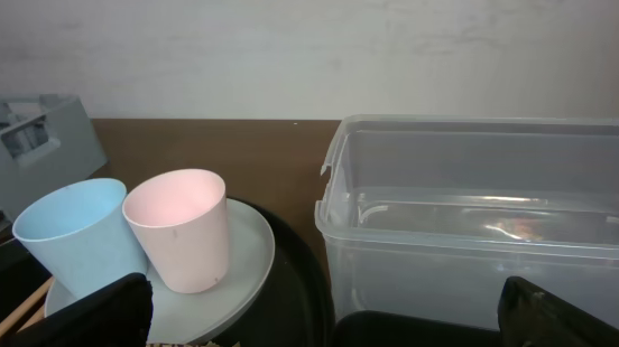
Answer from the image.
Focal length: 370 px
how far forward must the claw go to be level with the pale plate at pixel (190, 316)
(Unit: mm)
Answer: 137
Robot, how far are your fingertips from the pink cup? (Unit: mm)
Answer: 223
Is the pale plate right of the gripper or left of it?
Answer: left
